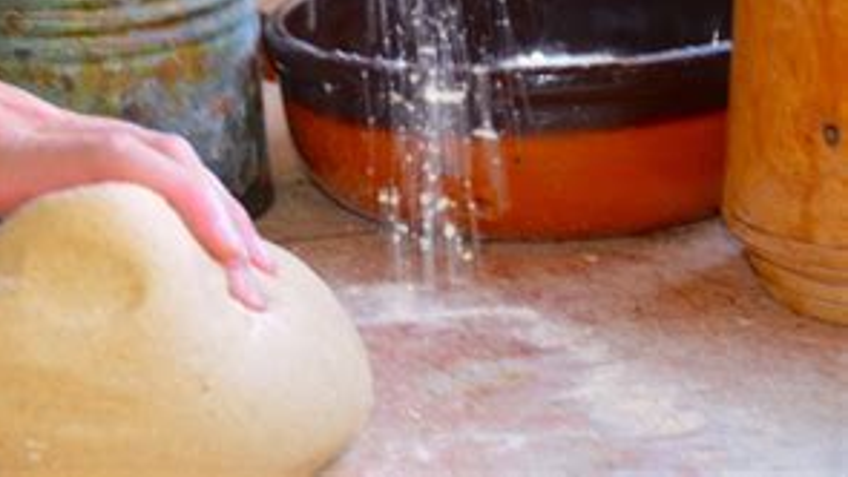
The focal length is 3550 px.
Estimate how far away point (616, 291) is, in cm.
144.4
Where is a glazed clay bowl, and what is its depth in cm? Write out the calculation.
Pixel: (518, 84)
Edge pixels: (277, 73), (725, 96)
Size in pixels = √((725 − 277)² + (96 − 73)²) = 449 px
True size ≈ 18.7 cm
Depth = focal length × true size / size in pixels = 3550 × 18.7 / 449 = 147.9 cm
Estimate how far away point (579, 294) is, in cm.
144.3
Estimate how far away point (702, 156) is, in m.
1.464
